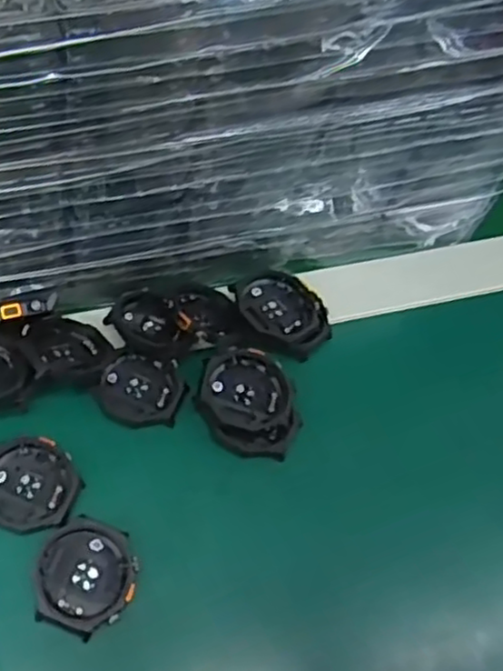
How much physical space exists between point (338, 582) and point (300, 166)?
0.471 metres

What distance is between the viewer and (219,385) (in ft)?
1.316

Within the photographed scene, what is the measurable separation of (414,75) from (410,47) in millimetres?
25

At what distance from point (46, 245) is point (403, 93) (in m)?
0.209

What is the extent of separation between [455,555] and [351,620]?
0.149 metres

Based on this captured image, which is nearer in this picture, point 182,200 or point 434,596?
point 182,200

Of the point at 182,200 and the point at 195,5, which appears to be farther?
the point at 182,200

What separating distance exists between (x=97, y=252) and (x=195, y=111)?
11.0 centimetres

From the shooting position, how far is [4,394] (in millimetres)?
350

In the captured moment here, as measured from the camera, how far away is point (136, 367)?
1.343 feet

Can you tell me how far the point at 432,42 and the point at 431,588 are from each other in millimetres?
506

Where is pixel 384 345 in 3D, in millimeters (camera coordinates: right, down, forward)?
(96, 8, 561)

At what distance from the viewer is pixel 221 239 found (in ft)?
1.417

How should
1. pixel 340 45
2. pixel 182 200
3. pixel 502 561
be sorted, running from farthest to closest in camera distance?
pixel 502 561, pixel 182 200, pixel 340 45

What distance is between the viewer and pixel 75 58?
0.292 metres

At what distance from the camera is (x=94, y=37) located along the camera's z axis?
0.287m

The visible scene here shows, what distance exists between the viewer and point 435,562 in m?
0.670

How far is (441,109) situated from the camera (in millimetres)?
400

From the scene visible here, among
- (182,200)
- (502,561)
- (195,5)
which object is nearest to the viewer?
(195,5)

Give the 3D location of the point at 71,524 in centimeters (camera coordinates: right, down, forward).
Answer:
(-9.3, 9.6, 34.6)

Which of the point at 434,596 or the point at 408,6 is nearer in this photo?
the point at 408,6

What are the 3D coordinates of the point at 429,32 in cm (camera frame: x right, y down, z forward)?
(8.2, -14.7, 35.7)

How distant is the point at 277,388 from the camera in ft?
1.337
